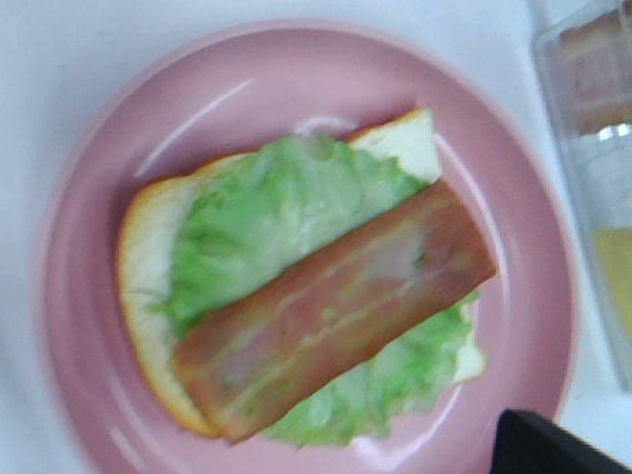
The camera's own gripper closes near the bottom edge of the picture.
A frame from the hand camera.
What is the up/down distance the TCP must travel in the tool frame to align with the lettuce at (293, 195)? No need to be exact.
up by 1 inch

Which way, and how far, should the hand shift sideways to be centered on the sandwich at (302, 274)? No need to be exact.
right by 1 inch

am I lined up on the brown bacon strip at (264, 351) to within 1.7 inches
Return a boolean.
true

The lettuce at (293, 195) is how far from the camera? No need to be exact.
approx. 9 inches

